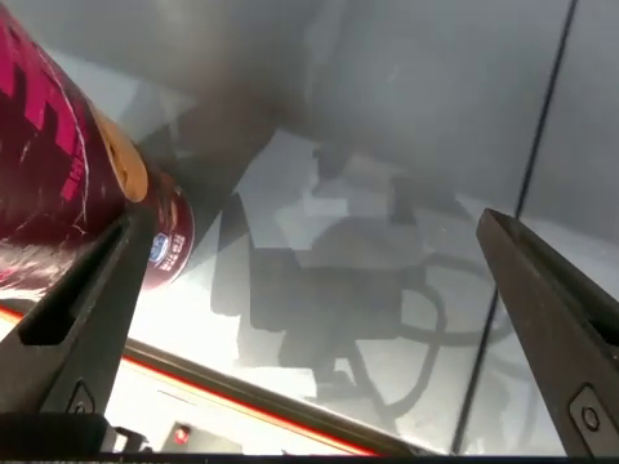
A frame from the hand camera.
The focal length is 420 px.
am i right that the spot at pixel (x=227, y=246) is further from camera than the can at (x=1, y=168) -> yep
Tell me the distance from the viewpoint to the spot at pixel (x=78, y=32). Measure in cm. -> 23.2 cm
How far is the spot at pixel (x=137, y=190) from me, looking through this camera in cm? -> 12.3 cm
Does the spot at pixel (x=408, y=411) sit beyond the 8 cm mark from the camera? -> yep
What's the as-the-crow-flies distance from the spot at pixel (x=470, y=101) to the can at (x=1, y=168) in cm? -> 22.2 cm
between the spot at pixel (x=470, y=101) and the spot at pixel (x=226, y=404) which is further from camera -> the spot at pixel (x=470, y=101)
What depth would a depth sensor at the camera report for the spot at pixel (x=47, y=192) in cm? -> 8.1 cm
